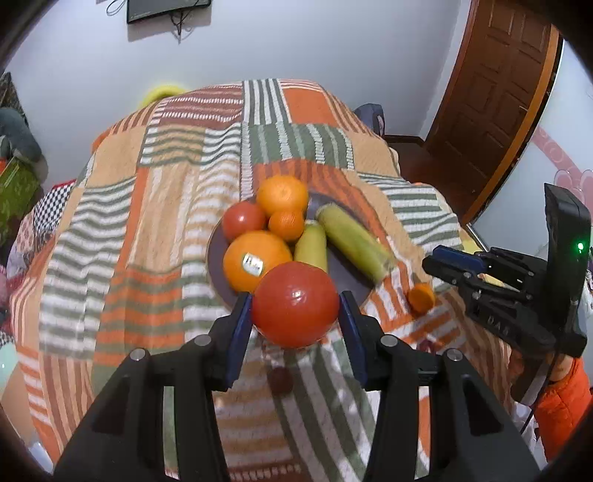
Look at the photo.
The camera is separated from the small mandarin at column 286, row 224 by 23 centimeters.
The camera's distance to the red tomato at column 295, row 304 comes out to 10 centimeters.
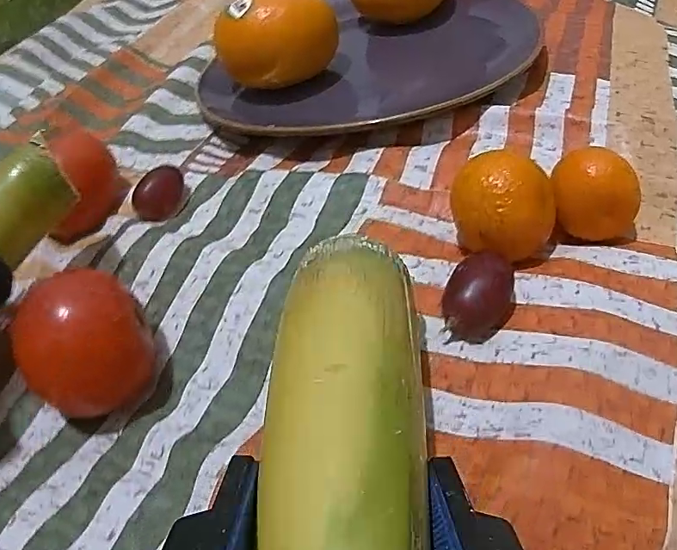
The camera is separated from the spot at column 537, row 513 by 11 centimeters.
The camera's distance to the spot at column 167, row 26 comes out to 37 centimeters.
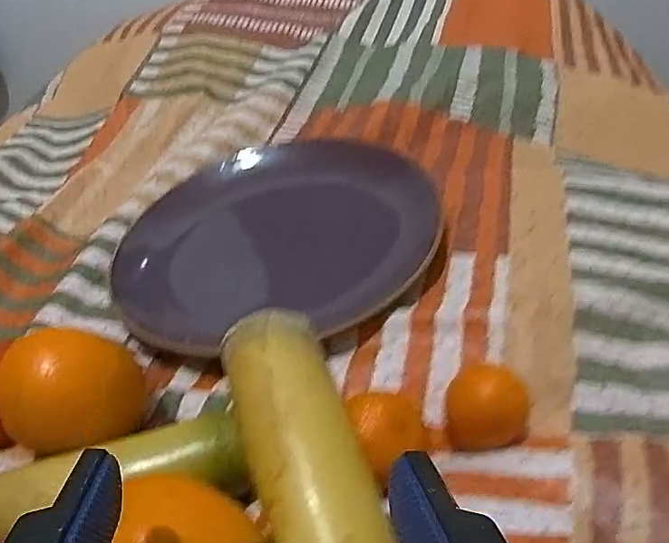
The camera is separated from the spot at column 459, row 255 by 29 centimeters.
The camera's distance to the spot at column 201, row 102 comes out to 48 centimeters.
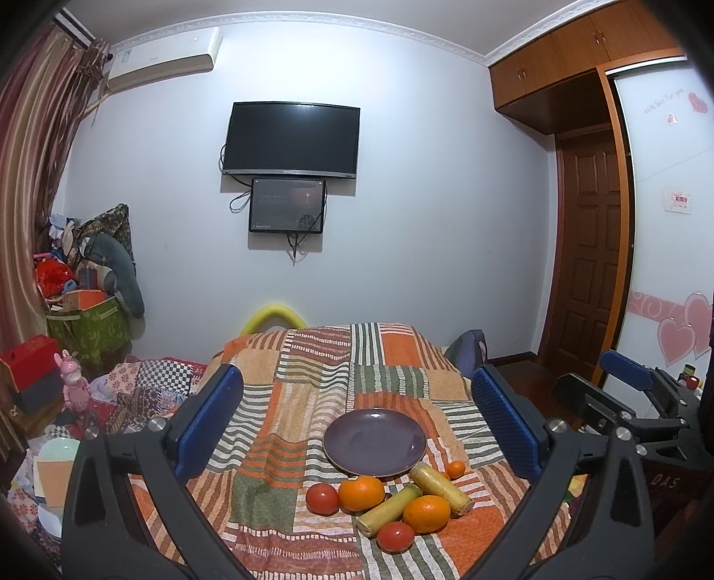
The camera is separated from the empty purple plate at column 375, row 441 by 47 centimeters.
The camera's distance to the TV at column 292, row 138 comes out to 127 centimeters.
